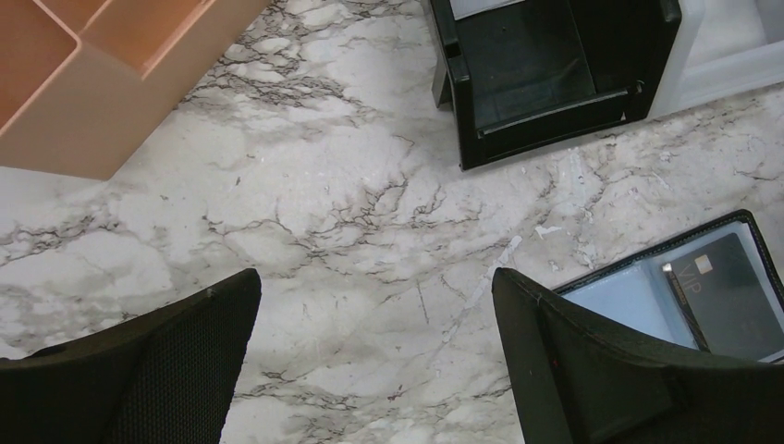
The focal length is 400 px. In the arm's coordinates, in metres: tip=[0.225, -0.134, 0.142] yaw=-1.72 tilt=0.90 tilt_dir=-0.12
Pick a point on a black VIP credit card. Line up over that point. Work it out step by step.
Black VIP credit card: pixel (711, 277)
Spot straight below the gripper: (390, 258)
Gap right in the picture ≈ 0.214 m
Gap up in the picture ≈ -0.012 m
Picture right, in the arm's axes = (cos(yaw), sin(yaw)) = (cos(-1.72), sin(-1.72)) = (-0.149, -0.989)
Picture up, in the arm's axes = (-sin(yaw), cos(yaw)) = (0.989, -0.149)
Move = gap right · picture right + gap up · picture up = 0.214 · (-0.149, -0.989) + (-0.012) · (0.989, -0.149) = (-0.044, -0.210) m
Target = tip + move = (0.225, -0.134) + (-0.044, -0.210) = (0.181, -0.344) m
Length of the move = √((-0.044)² + (-0.210)²) = 0.215 m
Lined up before moving (within 0.02 m)? 0.215 ≥ 0.02, so no
